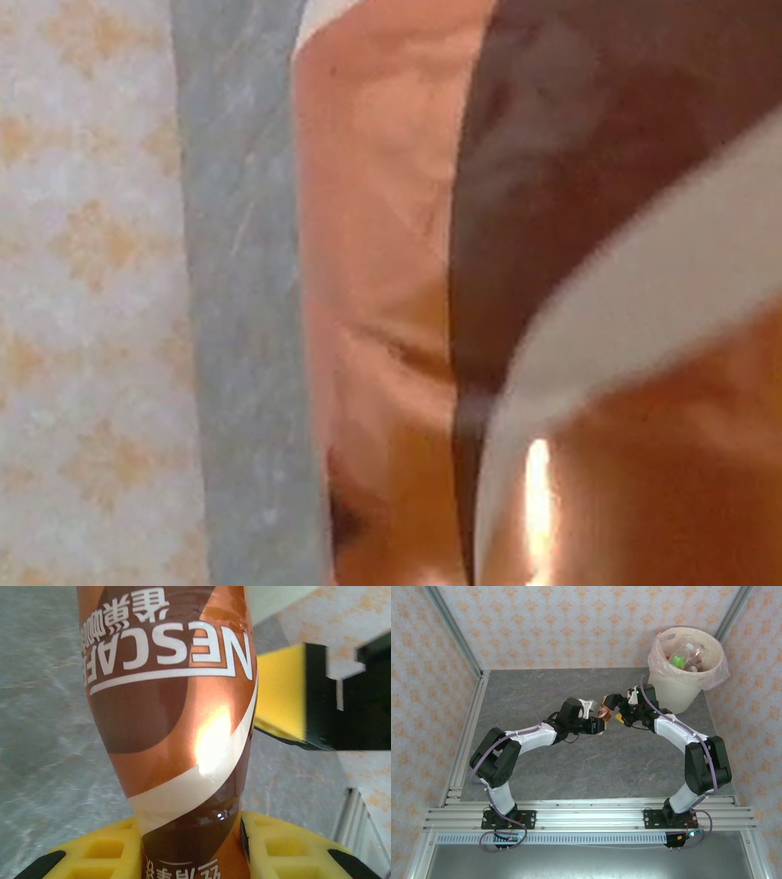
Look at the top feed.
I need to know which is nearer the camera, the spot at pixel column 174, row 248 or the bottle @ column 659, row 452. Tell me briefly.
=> The bottle @ column 659, row 452, I think.
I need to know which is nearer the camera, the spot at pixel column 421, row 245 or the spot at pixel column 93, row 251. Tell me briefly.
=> The spot at pixel column 421, row 245, I think.
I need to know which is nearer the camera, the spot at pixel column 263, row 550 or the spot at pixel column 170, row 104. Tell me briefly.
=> The spot at pixel column 263, row 550, I think.
